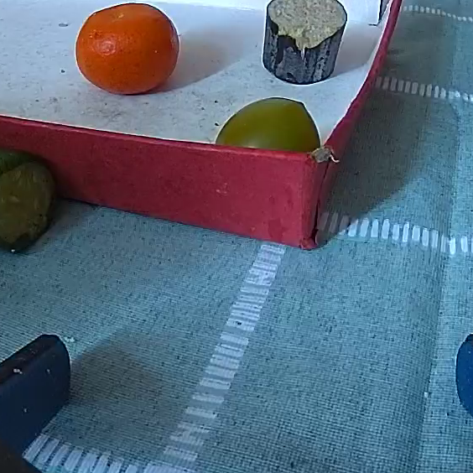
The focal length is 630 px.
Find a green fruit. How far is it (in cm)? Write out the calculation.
Position in the image: (267, 124)
Edges: (229, 119), (316, 127)
Apparent size = √((316 − 229)² + (127 − 119)²) = 87 px
True size ≈ 2.8 cm
Depth = focal length × true size / apparent size = 630 × 2.8 / 87 = 20.3 cm
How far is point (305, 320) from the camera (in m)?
0.17
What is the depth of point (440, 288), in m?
0.18
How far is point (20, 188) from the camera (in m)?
0.19
